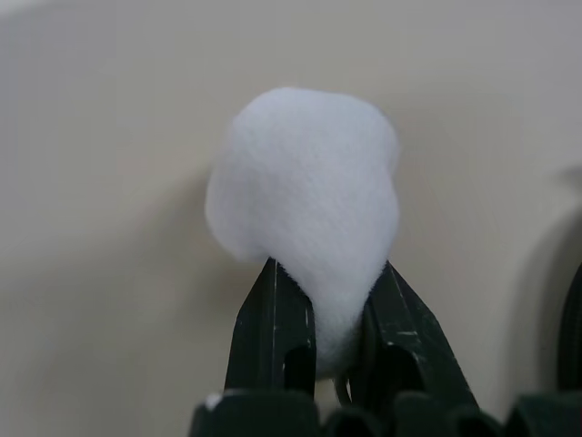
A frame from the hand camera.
spatial distance the surface at (558, 224) to the white fluffy ball @ (306, 195) = 9.8 cm
larger camera distance the white fluffy ball @ (306, 195) or the surface at (578, 321) = the surface at (578, 321)
Distance (the surface at (418, 302), the surface at (195, 422)) = 4.3 cm
depth of the surface at (283, 139) = 7.2 cm
